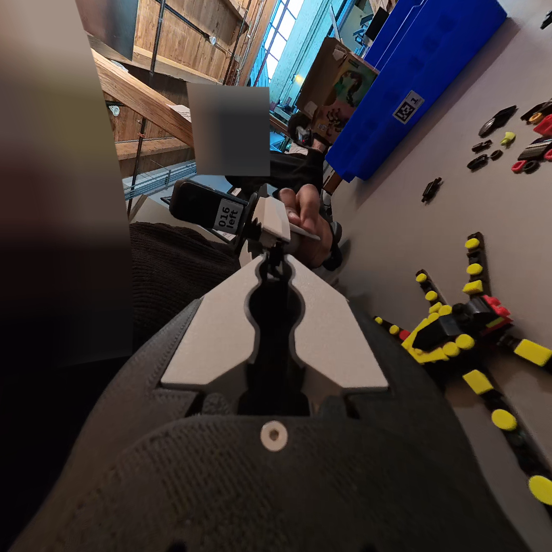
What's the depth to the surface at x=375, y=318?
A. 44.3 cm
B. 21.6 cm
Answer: B.
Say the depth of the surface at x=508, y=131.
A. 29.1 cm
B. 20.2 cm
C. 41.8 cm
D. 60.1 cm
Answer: B.
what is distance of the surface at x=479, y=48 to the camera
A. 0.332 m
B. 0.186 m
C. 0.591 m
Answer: A.
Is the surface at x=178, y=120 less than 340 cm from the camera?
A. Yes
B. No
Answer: A.
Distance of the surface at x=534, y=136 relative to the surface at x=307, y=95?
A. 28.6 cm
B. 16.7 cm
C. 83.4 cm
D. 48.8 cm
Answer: D.
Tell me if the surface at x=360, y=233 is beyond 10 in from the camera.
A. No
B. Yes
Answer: B.
